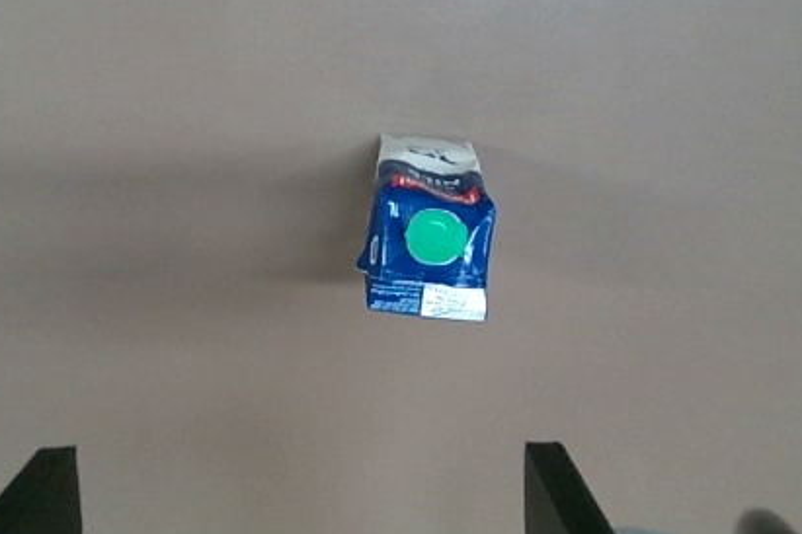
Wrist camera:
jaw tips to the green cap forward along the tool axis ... 0.277 meters.
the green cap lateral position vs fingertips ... Right: 0.062 meters.
